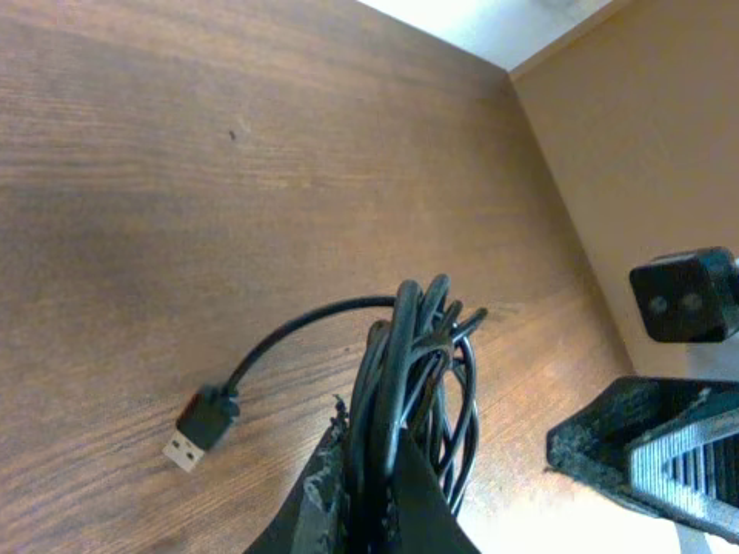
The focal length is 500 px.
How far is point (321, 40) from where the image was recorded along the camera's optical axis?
51.1 centimetres

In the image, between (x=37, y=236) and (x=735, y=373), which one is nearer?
(x=735, y=373)

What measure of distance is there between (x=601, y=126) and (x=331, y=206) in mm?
660

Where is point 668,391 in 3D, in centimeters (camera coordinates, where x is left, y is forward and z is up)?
(-14.4, 23.6, -5.5)

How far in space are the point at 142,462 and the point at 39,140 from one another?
0.594ft

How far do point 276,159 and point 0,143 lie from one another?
0.186 meters

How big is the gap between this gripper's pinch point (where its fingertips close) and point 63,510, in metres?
0.199

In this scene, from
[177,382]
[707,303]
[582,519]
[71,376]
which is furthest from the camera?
[582,519]

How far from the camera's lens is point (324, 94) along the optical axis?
48.2 cm

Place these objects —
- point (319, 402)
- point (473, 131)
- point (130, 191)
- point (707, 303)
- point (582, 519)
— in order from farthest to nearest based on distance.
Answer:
point (473, 131)
point (582, 519)
point (319, 402)
point (130, 191)
point (707, 303)

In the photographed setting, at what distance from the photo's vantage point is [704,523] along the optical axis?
0.179 m

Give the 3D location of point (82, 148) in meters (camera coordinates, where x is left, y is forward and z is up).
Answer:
(0.165, 0.289, 0.074)

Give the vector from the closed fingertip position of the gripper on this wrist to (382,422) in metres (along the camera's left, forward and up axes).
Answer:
(-0.001, -0.012, 0.010)

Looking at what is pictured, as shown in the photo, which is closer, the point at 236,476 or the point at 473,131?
the point at 236,476

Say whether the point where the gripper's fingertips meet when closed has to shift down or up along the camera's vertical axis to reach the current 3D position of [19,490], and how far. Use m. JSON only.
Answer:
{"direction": "down", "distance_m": 0.057}

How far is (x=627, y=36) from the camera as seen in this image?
83.7 cm

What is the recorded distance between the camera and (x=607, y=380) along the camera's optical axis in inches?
30.02

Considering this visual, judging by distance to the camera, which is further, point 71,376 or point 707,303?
point 71,376

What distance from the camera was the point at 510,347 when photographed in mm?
574

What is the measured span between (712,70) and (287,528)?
3.161 ft

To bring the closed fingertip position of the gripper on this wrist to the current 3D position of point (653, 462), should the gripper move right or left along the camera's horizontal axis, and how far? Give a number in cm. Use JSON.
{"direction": "right", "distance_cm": 10.4}

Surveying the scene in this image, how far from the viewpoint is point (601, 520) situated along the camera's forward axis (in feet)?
1.925

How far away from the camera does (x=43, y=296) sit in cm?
24.8

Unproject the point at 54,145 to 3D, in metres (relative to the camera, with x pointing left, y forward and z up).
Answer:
(0.175, 0.278, 0.073)

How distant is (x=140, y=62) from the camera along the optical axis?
340 mm

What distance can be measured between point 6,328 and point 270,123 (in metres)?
0.250

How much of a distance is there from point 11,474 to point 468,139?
2.062 feet
